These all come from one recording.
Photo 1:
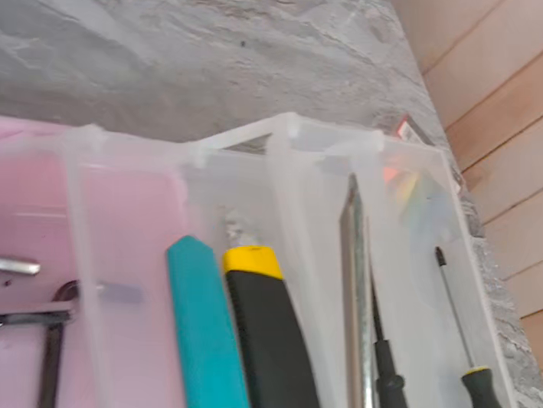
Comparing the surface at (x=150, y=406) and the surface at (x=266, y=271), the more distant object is the surface at (x=266, y=271).
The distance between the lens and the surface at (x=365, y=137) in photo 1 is 295 mm.
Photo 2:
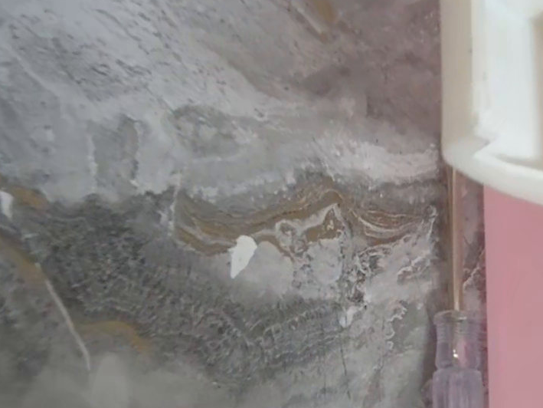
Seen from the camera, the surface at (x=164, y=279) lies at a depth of 156 mm.
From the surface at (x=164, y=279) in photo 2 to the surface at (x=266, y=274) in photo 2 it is 29 mm.
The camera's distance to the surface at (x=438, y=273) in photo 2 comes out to 175 mm.
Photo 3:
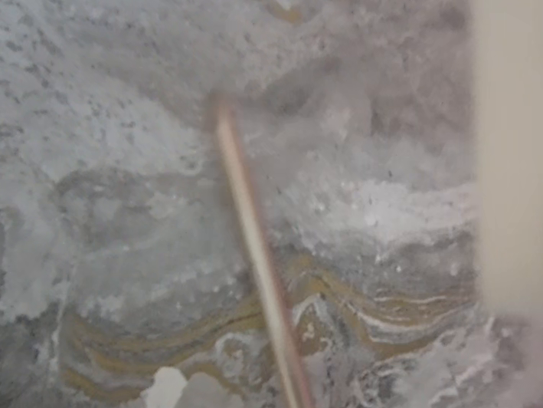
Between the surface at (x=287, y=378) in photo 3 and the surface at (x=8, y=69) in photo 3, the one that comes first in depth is the surface at (x=287, y=378) in photo 3.
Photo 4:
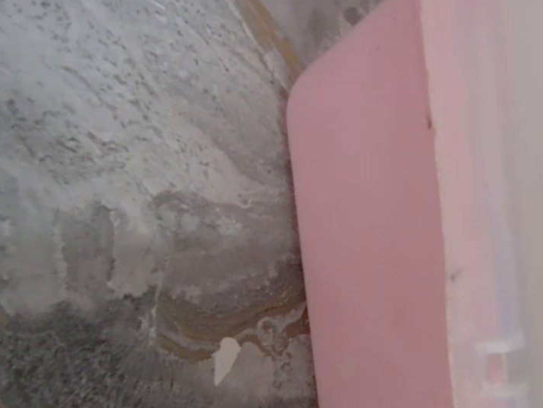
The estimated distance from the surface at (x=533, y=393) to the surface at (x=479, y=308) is 19 mm.
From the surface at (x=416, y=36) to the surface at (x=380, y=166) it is 29 mm.
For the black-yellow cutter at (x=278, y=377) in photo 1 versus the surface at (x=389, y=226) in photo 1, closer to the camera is the black-yellow cutter at (x=278, y=377) in photo 1.
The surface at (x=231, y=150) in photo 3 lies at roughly 113 mm from the camera.
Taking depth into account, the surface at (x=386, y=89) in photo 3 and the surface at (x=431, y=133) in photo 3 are 13 mm apart.
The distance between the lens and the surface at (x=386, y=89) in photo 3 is 112 mm.
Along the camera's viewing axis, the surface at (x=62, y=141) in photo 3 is 118 mm out.
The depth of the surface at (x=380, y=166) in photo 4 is 130 mm.
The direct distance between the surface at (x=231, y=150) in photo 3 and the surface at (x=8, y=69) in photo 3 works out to 47 mm.
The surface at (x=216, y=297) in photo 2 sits 157 mm from the camera.
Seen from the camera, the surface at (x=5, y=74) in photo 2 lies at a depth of 166 mm.
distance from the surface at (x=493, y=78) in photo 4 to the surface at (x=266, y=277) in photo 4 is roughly 87 mm
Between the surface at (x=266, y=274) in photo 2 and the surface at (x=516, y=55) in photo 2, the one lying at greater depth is the surface at (x=266, y=274) in photo 2.
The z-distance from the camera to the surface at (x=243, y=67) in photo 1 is 457 mm.
